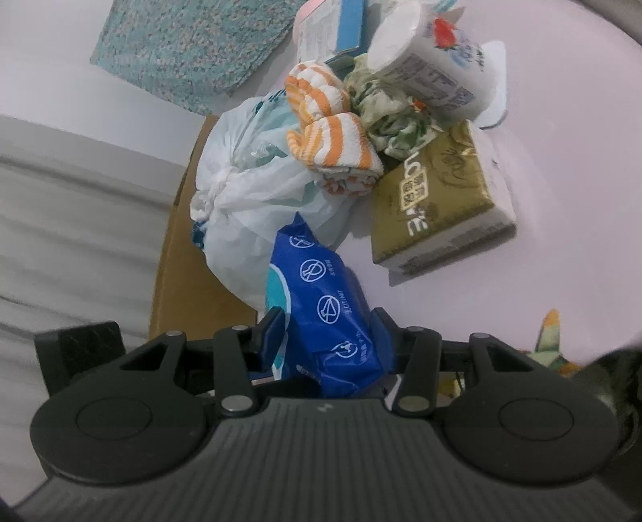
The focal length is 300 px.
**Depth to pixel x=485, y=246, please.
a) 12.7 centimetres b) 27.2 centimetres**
a) 12.7 centimetres

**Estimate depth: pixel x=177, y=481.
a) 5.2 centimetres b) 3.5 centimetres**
b) 3.5 centimetres

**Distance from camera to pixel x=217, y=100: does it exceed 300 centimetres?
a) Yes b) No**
b) No

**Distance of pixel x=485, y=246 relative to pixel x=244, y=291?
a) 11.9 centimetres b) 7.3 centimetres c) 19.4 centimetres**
c) 19.4 centimetres

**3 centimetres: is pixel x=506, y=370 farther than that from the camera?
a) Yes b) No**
a) Yes

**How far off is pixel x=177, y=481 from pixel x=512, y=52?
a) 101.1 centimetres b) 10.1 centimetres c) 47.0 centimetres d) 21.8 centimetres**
d) 21.8 centimetres

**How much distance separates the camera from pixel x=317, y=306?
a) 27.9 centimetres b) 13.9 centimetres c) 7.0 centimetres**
b) 13.9 centimetres

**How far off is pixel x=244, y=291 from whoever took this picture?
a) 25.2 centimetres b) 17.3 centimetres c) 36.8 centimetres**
a) 25.2 centimetres

